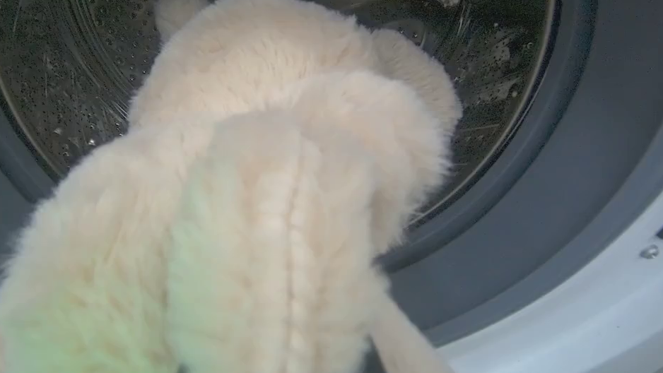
1. For the point at x=576, y=341 and the grey gasket at x=587, y=141, whose distance to the camera is larger?
A: the grey gasket at x=587, y=141
B: the point at x=576, y=341
B: the point at x=576, y=341
2. What's the length of the vector from the grey gasket at x=587, y=141 to the point at x=639, y=147?
A: 2.6 cm
B: 3.9 cm
A: 2.6 cm
3. The point at x=652, y=265 from the point at x=576, y=341, distance?
A: 4.9 cm
B: 7.3 cm
C: 10.9 cm
D: 3.3 cm
B: 7.3 cm
4. Seen from the camera, which is farther off, the point at x=639, y=177 or the point at x=548, y=302?
A: the point at x=639, y=177
B: the point at x=548, y=302
B: the point at x=548, y=302
5. If you stretched a string from the point at x=660, y=72 straight to the point at x=403, y=269, how long would it be?
A: 17.7 cm
B: 10.1 cm
C: 30.9 cm
A: 17.7 cm
6. In three-dimensional space, how far apart are the point at x=639, y=177 and the point at x=548, y=302?
A: 8.3 cm
B: 11.6 cm
C: 16.3 cm
A: 8.3 cm
7. How far away from the viewer does the point at x=652, y=265 sit?
A: 43.0 cm
B: 19.5 cm
C: 8.9 cm
B: 19.5 cm
